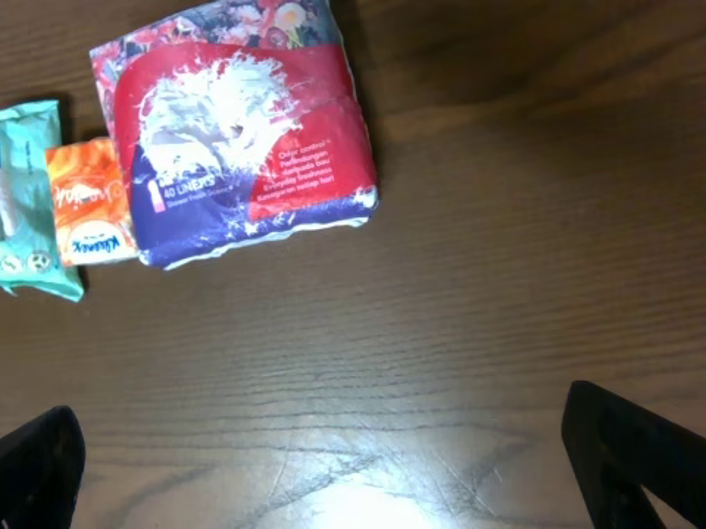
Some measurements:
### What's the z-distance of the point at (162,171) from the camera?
approx. 23 cm

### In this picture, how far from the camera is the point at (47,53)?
approx. 30 cm

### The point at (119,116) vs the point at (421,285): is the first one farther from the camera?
no

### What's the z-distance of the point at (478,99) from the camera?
approx. 27 cm

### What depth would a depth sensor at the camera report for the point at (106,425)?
approx. 30 cm

